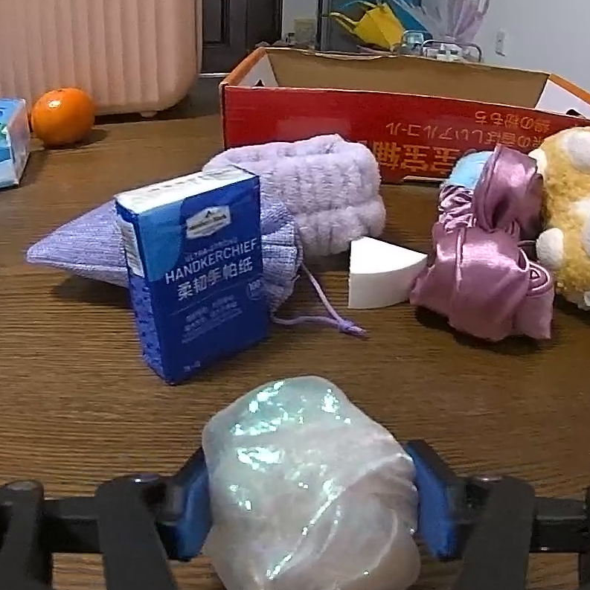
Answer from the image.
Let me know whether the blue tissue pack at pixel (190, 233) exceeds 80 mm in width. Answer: no
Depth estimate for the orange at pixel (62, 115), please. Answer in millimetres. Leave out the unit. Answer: 455
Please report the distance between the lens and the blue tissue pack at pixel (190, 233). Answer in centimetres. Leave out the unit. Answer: 19.4
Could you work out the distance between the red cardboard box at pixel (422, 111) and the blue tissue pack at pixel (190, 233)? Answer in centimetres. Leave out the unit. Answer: 23.7
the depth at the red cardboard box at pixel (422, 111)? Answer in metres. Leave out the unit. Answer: 0.366
